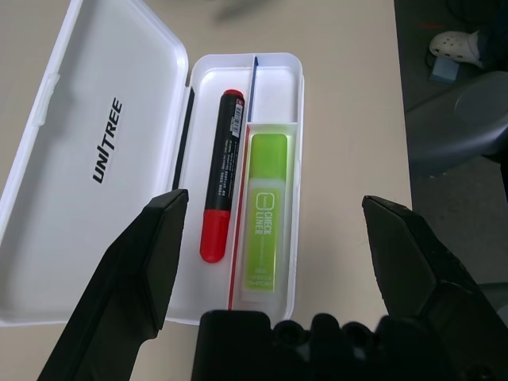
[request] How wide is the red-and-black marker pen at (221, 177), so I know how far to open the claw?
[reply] 16 millimeters
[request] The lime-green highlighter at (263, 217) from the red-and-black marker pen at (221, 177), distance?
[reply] 39 millimeters
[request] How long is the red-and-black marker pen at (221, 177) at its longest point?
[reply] 125 millimeters
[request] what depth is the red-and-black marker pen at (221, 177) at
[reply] 209 millimeters
